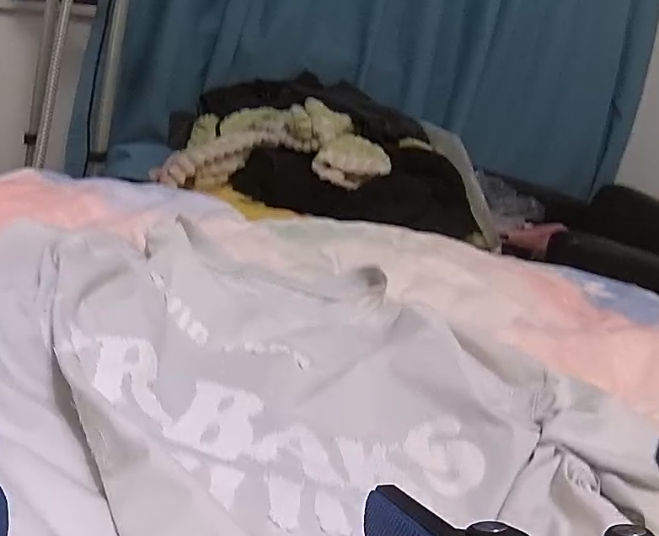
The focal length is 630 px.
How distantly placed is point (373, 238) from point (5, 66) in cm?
123.3

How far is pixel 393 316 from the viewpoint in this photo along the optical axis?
515 millimetres

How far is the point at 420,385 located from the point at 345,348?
0.221 ft

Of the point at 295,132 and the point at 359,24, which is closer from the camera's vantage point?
the point at 295,132

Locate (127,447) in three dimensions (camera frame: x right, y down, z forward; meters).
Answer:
(-0.081, 0.073, 0.239)

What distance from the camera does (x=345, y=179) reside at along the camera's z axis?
4.368ft

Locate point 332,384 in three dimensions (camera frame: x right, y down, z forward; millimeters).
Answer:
(3, 72, 389)

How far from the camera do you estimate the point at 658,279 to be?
1.273 meters

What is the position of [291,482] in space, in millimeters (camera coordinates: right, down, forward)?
(-16, 101, 288)

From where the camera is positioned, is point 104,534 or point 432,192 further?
point 432,192

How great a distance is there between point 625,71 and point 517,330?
5.580ft

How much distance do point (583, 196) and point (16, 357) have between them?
207.2 cm

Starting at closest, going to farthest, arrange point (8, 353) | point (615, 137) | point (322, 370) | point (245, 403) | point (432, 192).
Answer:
point (8, 353) → point (245, 403) → point (322, 370) → point (432, 192) → point (615, 137)

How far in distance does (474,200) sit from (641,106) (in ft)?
3.165

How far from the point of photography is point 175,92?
61.64 inches

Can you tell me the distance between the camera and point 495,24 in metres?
1.721

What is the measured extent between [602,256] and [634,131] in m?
0.989

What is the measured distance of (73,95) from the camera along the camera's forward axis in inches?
54.33

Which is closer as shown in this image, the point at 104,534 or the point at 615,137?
the point at 104,534

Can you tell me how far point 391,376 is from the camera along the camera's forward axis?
404mm

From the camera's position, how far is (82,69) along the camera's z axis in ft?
4.337

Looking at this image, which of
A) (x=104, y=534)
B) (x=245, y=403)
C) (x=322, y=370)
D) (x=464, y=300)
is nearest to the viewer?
(x=104, y=534)

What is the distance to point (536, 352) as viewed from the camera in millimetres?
573
